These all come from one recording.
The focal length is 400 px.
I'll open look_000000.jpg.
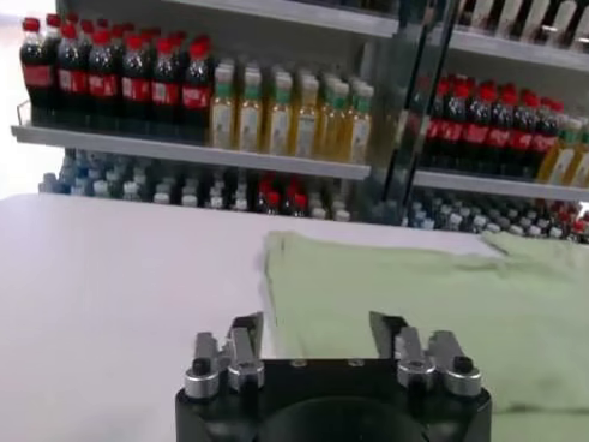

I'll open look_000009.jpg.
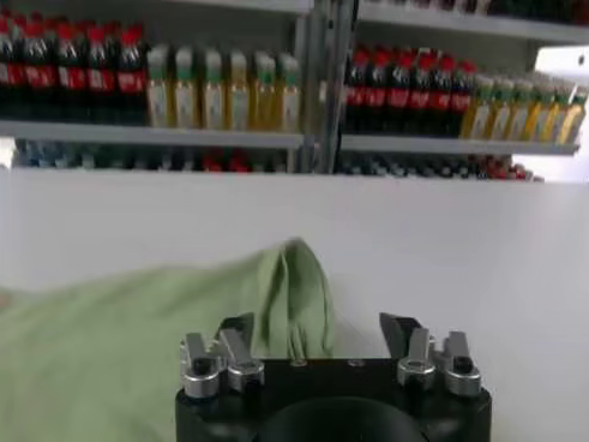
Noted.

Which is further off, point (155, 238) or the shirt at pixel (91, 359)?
That's point (155, 238).
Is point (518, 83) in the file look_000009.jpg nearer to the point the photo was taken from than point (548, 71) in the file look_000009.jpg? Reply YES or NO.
YES
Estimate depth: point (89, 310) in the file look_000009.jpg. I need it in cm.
Maybe 32.5 cm.
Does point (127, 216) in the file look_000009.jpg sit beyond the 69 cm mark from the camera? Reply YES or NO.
NO
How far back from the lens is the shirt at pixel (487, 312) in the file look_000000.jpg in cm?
40.6 cm or so.
